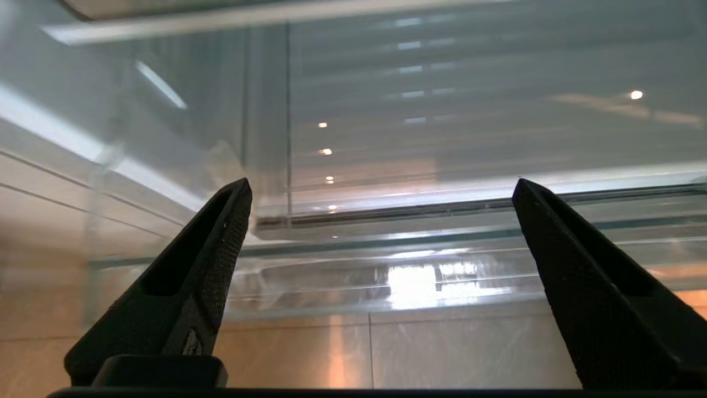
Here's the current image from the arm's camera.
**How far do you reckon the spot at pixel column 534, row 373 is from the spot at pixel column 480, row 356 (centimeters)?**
approx 14.5 cm

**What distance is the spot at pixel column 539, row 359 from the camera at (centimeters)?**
About 96.6 cm.

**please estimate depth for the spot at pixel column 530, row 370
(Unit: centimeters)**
The depth is 96.2 cm.

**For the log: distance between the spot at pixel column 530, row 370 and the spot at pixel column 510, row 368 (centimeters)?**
Roughly 5.1 cm.

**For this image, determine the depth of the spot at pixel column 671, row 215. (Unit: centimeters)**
The depth is 30.8 cm.

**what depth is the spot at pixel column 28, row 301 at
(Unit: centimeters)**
Roughly 107.8 cm from the viewpoint.

